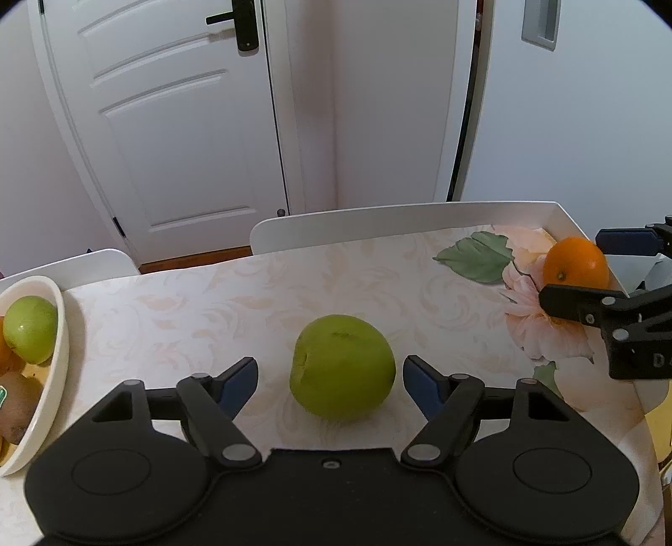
Q1. If you use the small orange at (575,262) as a reference, is the round green apple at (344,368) on the left or the right in the photo?
A1. left

Q2. Is a gripper opening of 2 cm too small to fit around the round green apple? Answer yes or no.
A2. Yes.

Q3. The small orange at (575,262) is the goal: which vertical direction on screen gets the round green apple there?
A3. up

